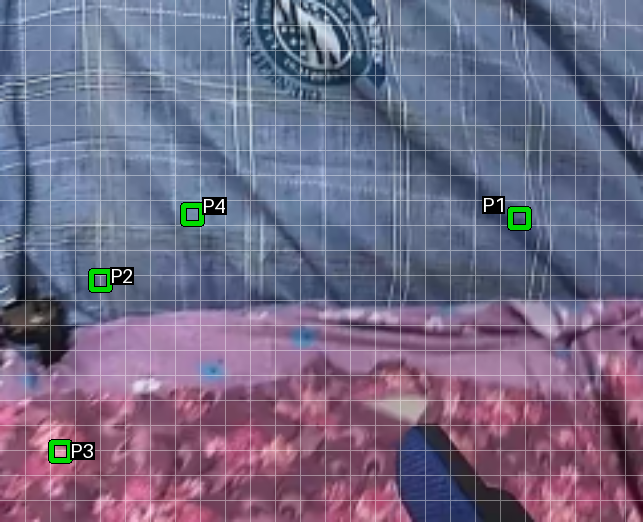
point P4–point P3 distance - 26 cm
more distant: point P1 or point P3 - point P1
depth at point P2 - 54 cm
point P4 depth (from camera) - 54 cm
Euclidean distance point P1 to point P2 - 43 cm
